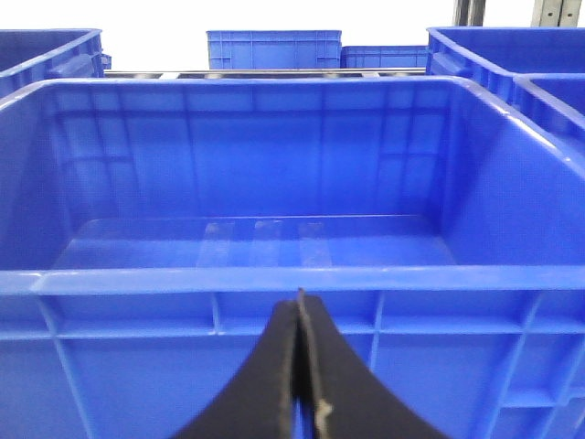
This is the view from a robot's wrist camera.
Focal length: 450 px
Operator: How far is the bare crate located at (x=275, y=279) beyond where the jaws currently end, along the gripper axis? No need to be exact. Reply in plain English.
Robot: The gripper's remaining advance to be level with the bare crate located at (x=275, y=279) is 5 centimetres.
